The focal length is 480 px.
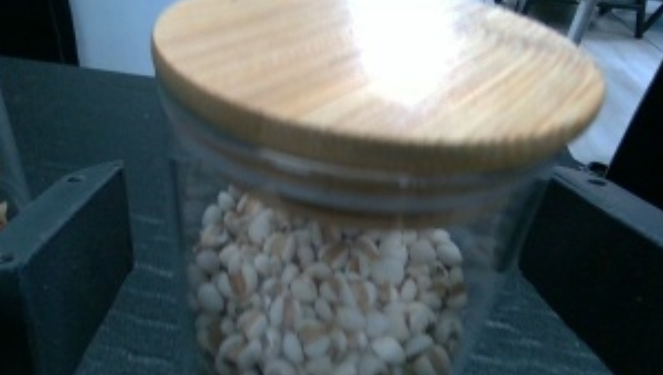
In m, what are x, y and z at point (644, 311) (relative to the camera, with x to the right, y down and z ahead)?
(0.046, 0.018, 0.077)

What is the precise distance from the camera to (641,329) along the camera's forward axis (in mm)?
77

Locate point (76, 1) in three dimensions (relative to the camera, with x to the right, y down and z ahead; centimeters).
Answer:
(-83.7, -61.2, 147.1)

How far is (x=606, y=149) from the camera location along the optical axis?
199.7 centimetres

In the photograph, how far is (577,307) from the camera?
0.089 meters

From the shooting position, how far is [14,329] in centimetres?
6.2

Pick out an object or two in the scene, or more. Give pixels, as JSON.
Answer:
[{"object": "wooden lid", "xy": [373, 63]}]

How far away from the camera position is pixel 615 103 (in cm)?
234.2

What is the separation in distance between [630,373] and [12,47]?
5.063 ft

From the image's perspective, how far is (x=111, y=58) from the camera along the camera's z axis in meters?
1.597

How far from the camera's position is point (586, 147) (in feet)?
6.531

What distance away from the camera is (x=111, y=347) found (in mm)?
169
